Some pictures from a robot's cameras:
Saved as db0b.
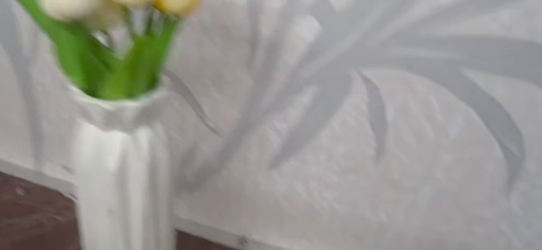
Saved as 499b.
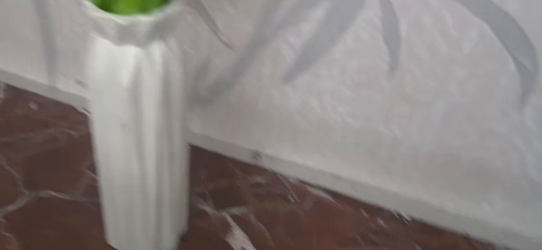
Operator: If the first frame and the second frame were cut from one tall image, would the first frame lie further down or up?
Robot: up
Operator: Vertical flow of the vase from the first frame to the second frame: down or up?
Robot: up
